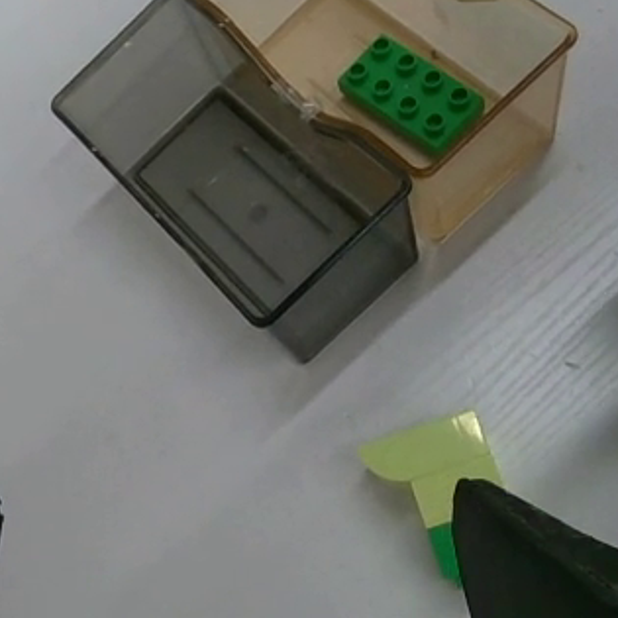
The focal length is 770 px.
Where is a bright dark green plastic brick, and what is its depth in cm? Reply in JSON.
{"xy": [389, 83], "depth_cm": 35.1}
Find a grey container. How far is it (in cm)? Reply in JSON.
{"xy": [289, 210], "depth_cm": 36.7}
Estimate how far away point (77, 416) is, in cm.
37.7
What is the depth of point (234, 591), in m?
0.33
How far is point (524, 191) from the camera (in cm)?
33.4
